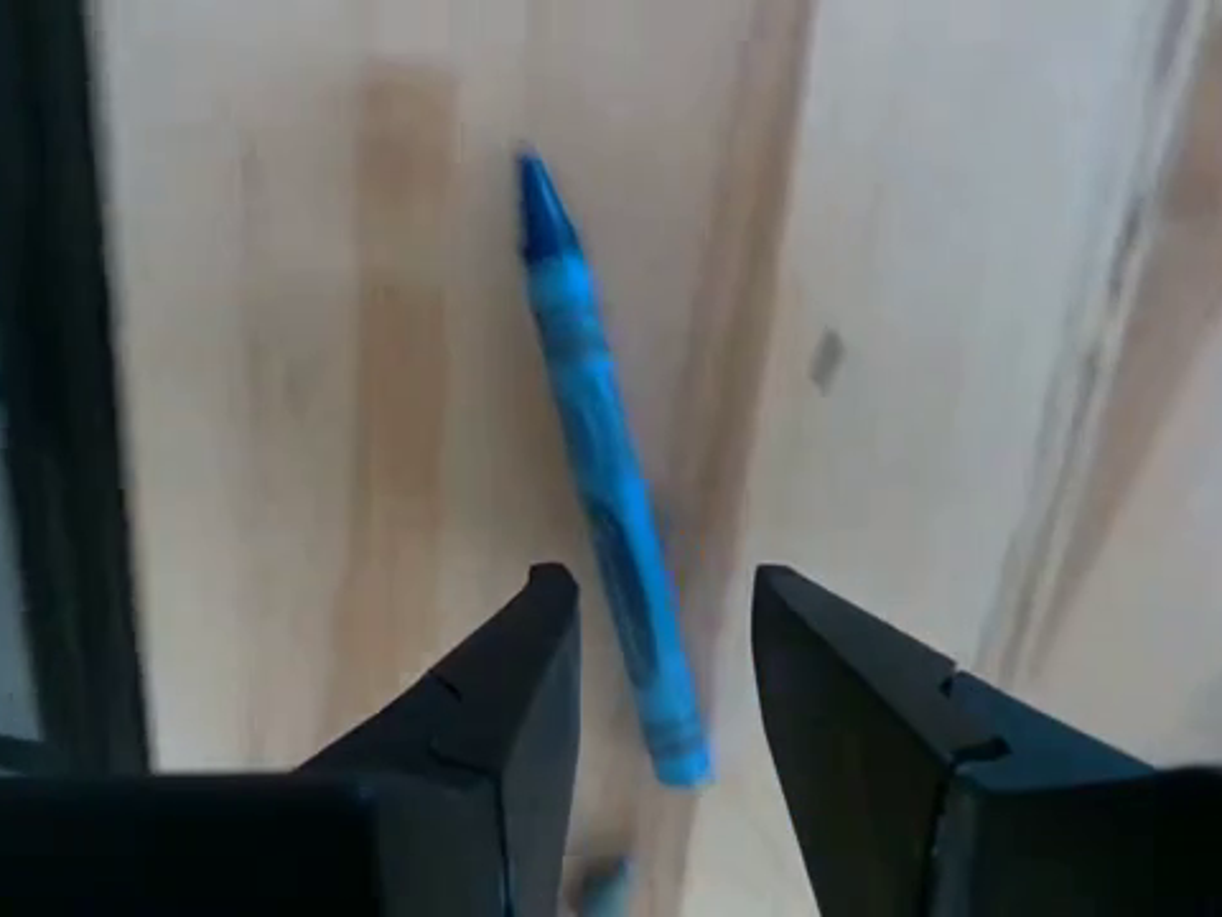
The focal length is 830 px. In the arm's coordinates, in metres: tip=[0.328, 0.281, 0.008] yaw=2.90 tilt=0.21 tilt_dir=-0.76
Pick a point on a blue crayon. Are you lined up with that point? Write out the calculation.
Blue crayon: pixel (614, 495)
Spot straight below the gripper: (687, 563)
Gap right in the picture ≈ -0.010 m
Gap up in the picture ≈ 0.012 m
Picture right, in the arm's axes = (cos(yaw), sin(yaw)) = (cos(2.90), sin(2.90)) = (-0.971, 0.239)
Picture up, in the arm's axes = (-sin(yaw), cos(yaw)) = (-0.239, -0.971)
Move = gap right × picture right + gap up × picture up = -0.010 × (-0.971, 0.239) + 0.012 × (-0.239, -0.971) = (0.007, -0.014) m
Target = tip + move = (0.328, 0.281) + (0.007, -0.014) = (0.335, 0.267) m
Distance to move = √(0.007² + (-0.014)²) = 0.016 m
Lined up (within 0.02 m)? 0.016 < 0.02, so yes
